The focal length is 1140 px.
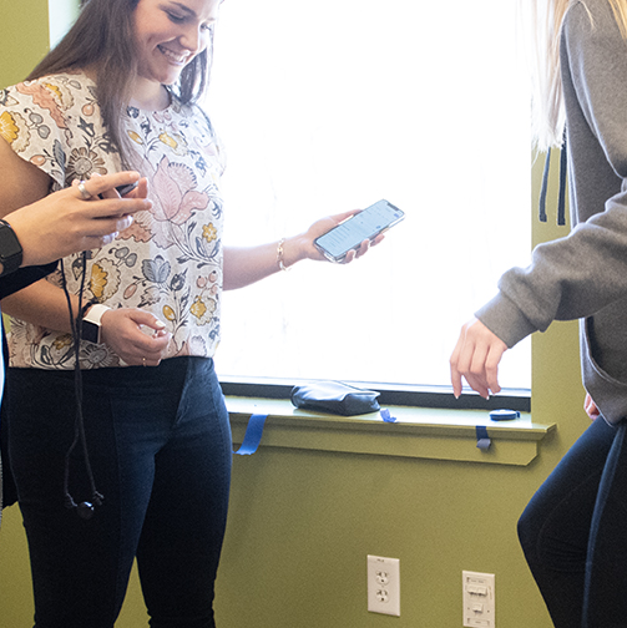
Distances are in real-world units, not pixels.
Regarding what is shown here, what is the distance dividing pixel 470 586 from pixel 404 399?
400mm

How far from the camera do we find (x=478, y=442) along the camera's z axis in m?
2.08

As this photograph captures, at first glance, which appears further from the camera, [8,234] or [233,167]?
[233,167]

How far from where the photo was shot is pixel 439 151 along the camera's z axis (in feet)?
7.45

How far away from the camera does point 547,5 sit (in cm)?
158

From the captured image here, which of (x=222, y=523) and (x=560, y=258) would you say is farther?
(x=222, y=523)

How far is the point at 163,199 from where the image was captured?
71.4 inches

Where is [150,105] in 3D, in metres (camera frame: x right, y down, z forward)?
(-0.27, -0.34, 1.88)

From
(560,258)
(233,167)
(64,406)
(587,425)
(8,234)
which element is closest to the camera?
(8,234)

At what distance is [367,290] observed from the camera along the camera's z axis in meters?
2.37

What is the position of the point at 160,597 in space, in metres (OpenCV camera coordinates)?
(-0.27, 0.49, 1.96)

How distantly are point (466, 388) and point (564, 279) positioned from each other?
191 mm

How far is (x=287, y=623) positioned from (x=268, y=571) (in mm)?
112

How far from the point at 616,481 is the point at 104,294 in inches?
31.2

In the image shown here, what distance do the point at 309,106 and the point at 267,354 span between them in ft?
1.75

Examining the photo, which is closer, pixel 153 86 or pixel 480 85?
pixel 153 86

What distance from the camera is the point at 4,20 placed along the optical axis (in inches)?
102

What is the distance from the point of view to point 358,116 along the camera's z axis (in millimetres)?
2353

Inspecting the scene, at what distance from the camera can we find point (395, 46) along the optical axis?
2.31 m

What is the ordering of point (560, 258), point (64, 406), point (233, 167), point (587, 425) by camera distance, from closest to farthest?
point (560, 258), point (64, 406), point (587, 425), point (233, 167)

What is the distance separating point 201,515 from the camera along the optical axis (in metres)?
1.91

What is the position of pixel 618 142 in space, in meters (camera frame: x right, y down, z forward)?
(0.37, -0.21, 1.42)

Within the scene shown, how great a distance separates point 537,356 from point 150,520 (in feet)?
2.42
